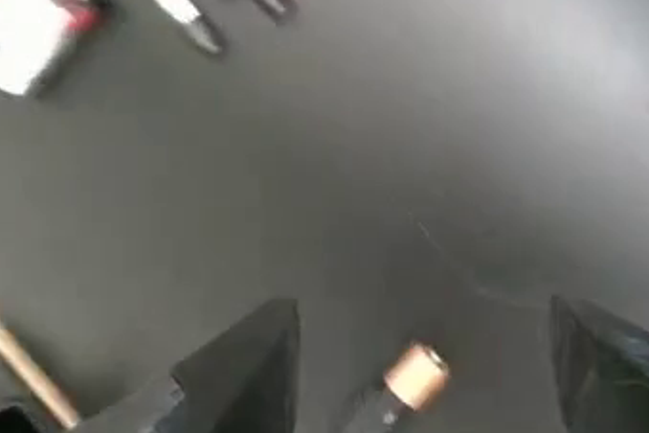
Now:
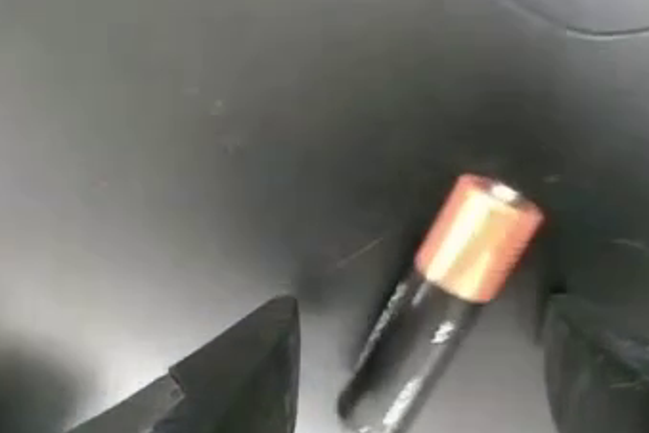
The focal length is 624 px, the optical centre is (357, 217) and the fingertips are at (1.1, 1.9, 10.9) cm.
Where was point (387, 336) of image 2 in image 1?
[359, 411]
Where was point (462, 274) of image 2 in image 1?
[406, 392]
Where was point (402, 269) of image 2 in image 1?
[377, 370]
